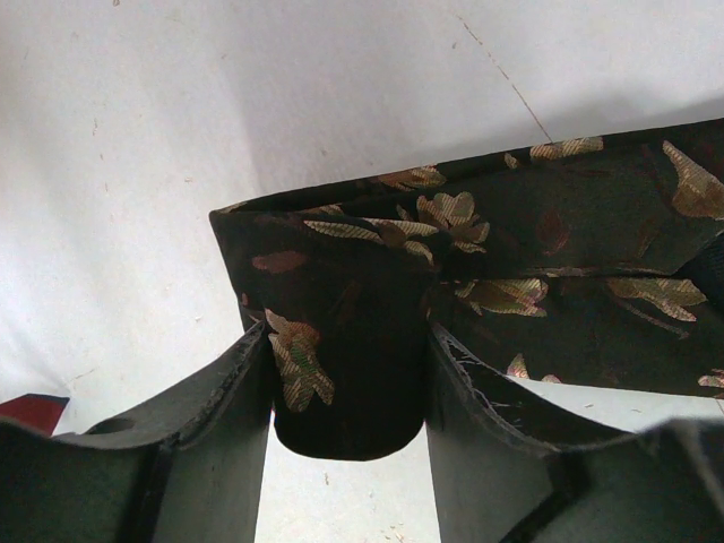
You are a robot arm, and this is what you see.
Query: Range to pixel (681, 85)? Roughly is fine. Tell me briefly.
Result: The camera is separated from pixel (681, 85) by 13 cm.
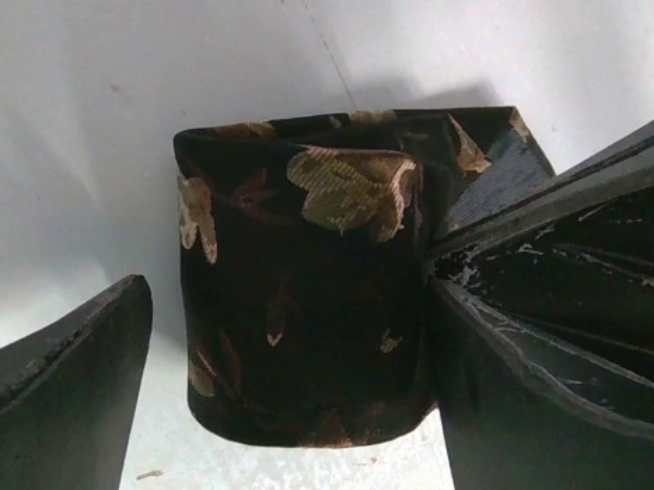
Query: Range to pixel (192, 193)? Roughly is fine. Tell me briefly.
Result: The camera is separated from pixel (192, 193) by 13 cm.
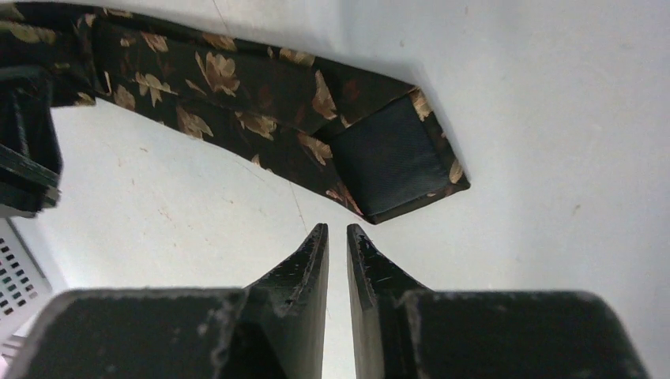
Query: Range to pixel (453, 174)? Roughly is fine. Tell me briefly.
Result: The camera is separated from pixel (453, 174) by 17 cm.
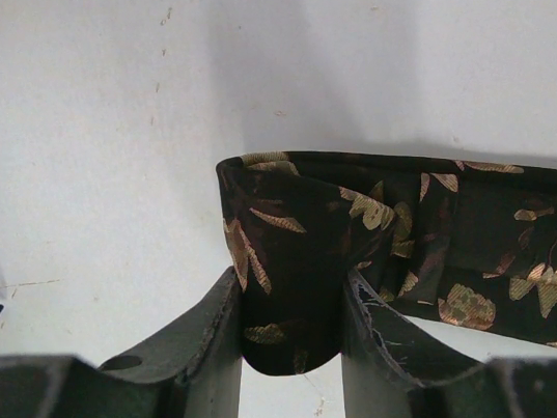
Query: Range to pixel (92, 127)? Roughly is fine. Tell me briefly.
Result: The camera is separated from pixel (92, 127) by 21 cm.
